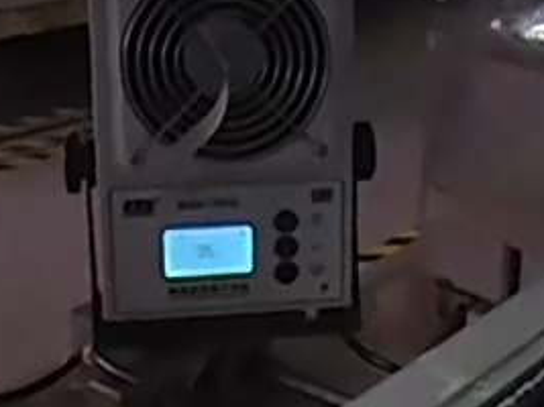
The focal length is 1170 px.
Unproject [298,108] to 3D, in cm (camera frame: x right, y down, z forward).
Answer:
(1.5, -5.3, 65.0)

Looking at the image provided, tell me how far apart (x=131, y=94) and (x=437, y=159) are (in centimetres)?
135.7

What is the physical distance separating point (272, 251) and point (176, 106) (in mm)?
105

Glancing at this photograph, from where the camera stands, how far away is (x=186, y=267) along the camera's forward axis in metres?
0.679

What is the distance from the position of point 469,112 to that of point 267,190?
3.871ft

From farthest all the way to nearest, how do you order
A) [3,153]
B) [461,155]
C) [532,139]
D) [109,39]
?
1. [3,153]
2. [461,155]
3. [532,139]
4. [109,39]

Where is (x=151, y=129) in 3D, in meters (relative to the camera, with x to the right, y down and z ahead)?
(-0.065, -0.041, 0.642)

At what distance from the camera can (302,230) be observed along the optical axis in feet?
2.228

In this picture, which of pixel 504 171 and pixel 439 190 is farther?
pixel 439 190

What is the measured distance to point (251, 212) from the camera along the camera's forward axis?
2.198 feet

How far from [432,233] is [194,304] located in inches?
52.14

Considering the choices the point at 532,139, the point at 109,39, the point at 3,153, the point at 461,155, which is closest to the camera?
the point at 109,39

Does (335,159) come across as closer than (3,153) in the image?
Yes

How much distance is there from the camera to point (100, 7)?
63.0 centimetres

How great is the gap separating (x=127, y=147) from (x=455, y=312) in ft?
4.709

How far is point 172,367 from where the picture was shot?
27.21 inches

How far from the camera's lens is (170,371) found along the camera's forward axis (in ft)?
2.262

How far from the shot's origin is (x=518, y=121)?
1.702m

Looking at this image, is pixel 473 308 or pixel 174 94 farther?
pixel 473 308

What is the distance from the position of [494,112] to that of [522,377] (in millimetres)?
1199

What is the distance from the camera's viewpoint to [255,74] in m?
0.635

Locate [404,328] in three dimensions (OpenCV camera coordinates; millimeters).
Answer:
(233, 220, 2064)

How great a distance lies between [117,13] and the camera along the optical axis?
2.048ft
